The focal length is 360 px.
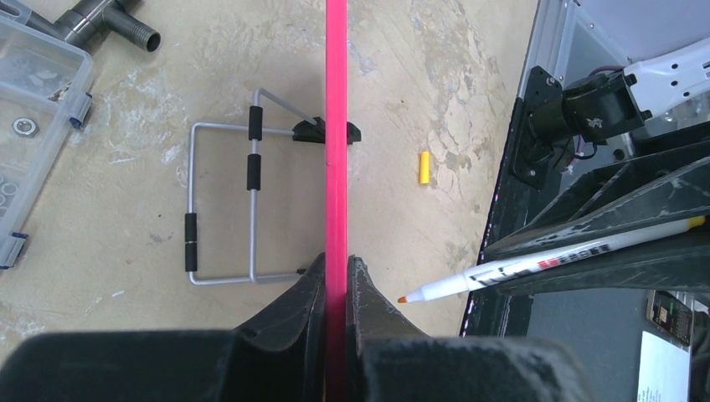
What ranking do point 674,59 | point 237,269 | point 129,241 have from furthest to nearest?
point 674,59
point 237,269
point 129,241

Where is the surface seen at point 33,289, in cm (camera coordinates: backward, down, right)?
(-27.5, 6.6, -25.3)

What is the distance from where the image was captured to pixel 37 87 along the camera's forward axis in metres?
0.28

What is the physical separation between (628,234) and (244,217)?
306 mm

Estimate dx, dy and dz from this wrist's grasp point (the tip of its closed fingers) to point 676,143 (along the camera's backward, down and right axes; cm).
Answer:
(-1.8, -5.2, 15.5)

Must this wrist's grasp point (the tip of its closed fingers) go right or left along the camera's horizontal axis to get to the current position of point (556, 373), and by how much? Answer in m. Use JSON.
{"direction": "right", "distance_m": 0.025}

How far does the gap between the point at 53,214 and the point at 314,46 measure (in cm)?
29.9

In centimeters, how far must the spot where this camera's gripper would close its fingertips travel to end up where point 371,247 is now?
27.1

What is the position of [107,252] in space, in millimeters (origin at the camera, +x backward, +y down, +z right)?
(-300, 41, -213)

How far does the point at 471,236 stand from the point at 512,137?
0.18 metres

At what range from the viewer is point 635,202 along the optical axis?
0.14 m

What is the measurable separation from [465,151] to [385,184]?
0.470 ft

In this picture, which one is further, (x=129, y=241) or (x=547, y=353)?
(x=129, y=241)

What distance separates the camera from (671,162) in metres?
0.16

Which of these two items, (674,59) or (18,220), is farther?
(674,59)

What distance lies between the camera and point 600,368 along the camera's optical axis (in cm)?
57.9

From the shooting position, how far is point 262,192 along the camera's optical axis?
1.199 feet

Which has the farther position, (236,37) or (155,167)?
(236,37)

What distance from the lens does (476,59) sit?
21.01 inches

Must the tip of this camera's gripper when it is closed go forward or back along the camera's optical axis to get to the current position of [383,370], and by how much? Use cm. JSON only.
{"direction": "back", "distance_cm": 11.7}

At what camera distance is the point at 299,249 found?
37.7cm

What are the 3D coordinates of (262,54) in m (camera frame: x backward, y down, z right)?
(-0.381, -0.159, -0.105)

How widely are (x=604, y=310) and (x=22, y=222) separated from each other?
76.3 cm

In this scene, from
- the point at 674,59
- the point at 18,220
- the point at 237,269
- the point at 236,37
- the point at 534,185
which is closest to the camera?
the point at 18,220

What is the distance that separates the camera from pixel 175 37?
0.34 m

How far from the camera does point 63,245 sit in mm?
286

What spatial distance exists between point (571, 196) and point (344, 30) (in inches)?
5.80
